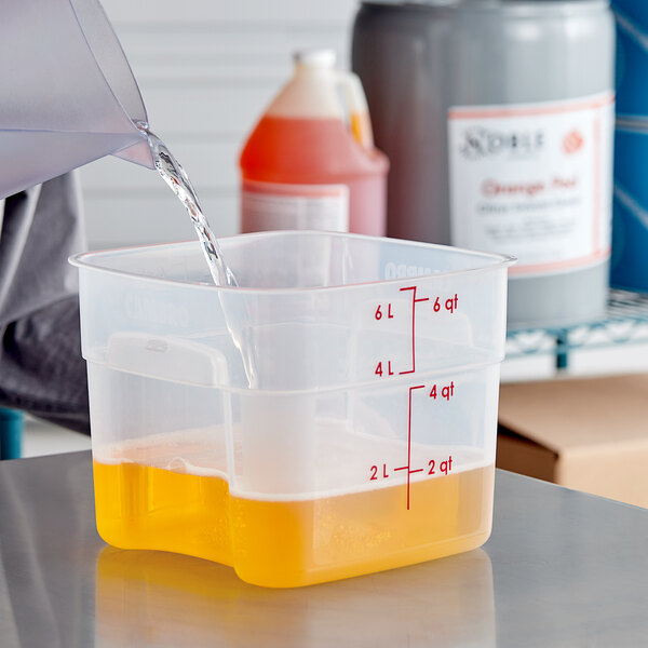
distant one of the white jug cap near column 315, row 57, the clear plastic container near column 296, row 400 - the white jug cap
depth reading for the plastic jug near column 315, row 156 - 185 cm
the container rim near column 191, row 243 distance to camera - 121 cm
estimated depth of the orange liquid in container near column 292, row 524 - 107 cm
